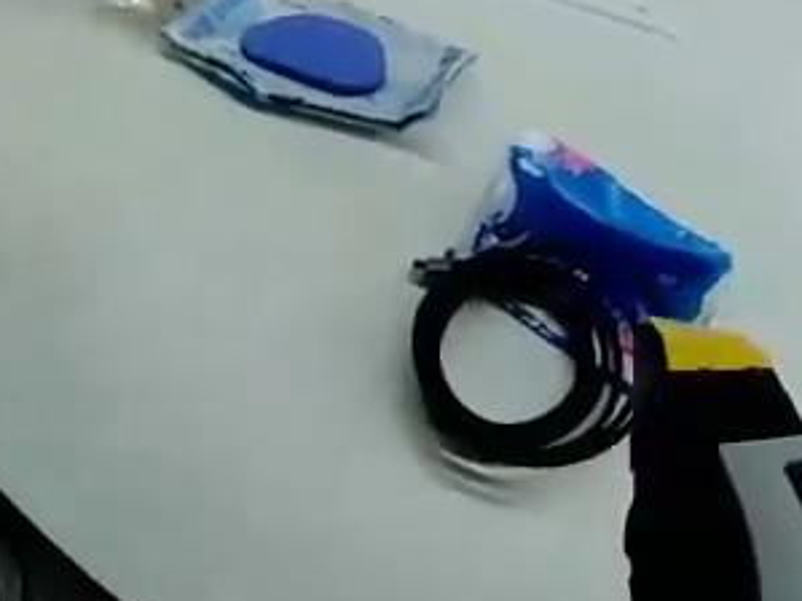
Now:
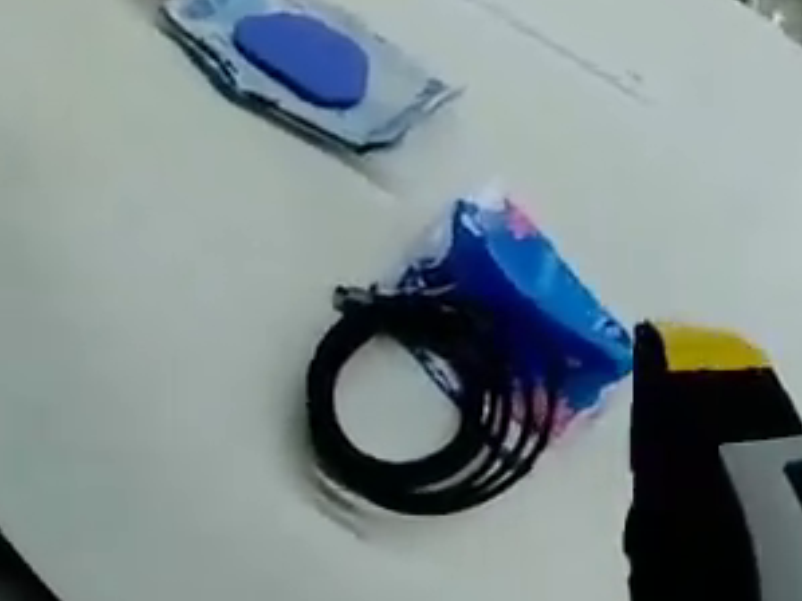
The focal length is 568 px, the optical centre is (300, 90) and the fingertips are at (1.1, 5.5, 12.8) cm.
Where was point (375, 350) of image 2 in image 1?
[470, 316]
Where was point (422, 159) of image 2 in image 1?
[456, 124]
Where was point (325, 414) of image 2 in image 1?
[438, 387]
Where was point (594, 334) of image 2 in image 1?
[680, 243]
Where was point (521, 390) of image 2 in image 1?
[625, 321]
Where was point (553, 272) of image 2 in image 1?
[621, 200]
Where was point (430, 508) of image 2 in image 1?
[568, 457]
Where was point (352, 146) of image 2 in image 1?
[388, 123]
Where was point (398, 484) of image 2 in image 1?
[528, 442]
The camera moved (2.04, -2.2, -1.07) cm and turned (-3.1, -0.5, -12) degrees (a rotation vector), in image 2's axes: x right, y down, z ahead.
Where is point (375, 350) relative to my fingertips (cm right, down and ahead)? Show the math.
Match in image 1: (470, 316)
Lens distortion: significant, but it mostly cancels in the depth
Without the rotation = (470, 316) rotated by (3.1, 0.5, 12) degrees = (425, 312)
Shift in x = 425 - 375 = 50 px
Pixels from centre = 425 - 300 = 125 px
Depth = (focal length · move right - pixels from centre · move ahead) / shift = (568 · 2.04 - 125 · (-1.07)) / 50 = (1158.72 - (-133.75)) / 50 = 1292.47 / 50 = 25.8 cm
Right of the camera ≈ 3.7 cm
Down from the camera ≈ 12.9 cm
From the fingertips = (right, down, depth) - fingertips = (3.7, 12.9, 25.8) - (1.1, 5.5, 12.8) = (2.6, 7.4, 13.0) cm
Would the fingertips close on that exact spot? no
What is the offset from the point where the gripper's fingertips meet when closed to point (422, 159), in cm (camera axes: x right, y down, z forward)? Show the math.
Match in image 1: (456, 124)
Lens distortion: small
Without the rotation = (456, 124) rotated by (3.1, 0.5, 12) degrees = (454, 126)
Shift in y = 126 - 159 = -33 px
Pixels from centre = 126 - 90 = 36 px
Depth = (focal length · move down - pixels from centre · move ahead) / shift = (568 · (-2.2) - 36 · (-1.07)) / (-33) = (-1249.6 - (-38.52)) / (-33) = -1211.08 / (-33) = 36.7 cm
Right of the camera ≈ 8.0 cm
Down from the camera ≈ 4.6 cm
From the fingertips = (right, down, depth) - fingertips = (8.0, 4.6, 36.7) - (1.1, 5.5, 12.8) = (6.9, -0.9, 23.9) cm
Would the fingertips close on that exact spot? no
